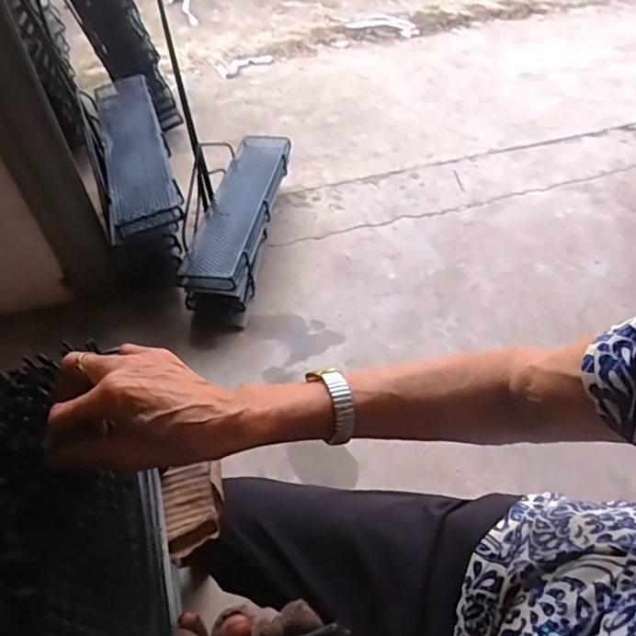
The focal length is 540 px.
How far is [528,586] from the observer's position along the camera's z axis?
410mm

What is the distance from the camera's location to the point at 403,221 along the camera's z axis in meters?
1.617

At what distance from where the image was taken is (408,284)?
58.01 inches

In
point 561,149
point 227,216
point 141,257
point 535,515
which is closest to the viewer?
point 535,515

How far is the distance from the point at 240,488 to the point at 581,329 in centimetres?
115.1

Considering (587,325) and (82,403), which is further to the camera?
(587,325)

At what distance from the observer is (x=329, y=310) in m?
1.406

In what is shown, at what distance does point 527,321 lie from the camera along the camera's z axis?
1415 millimetres

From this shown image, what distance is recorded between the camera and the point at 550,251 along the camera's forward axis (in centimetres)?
153.8

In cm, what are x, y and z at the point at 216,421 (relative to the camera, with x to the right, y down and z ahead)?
(-6.7, 6.8, 35.4)

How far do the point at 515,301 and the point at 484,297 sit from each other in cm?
7.8

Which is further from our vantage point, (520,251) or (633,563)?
(520,251)

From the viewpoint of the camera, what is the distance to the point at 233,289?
1274mm

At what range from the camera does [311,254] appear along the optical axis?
154.3cm

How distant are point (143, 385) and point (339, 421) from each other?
0.137 m

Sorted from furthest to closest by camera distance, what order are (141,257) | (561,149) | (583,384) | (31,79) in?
(561,149), (141,257), (31,79), (583,384)

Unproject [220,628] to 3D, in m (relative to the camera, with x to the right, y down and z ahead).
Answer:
(-0.055, 0.175, 0.304)

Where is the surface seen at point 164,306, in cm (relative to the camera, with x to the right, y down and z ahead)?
(-37.9, -2.8, 132.6)

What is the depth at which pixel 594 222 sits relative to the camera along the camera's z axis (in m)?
1.599

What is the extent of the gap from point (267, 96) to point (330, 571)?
2.173 meters

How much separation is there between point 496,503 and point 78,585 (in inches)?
14.66

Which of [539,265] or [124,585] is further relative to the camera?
[539,265]

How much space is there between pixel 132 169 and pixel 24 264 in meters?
0.351
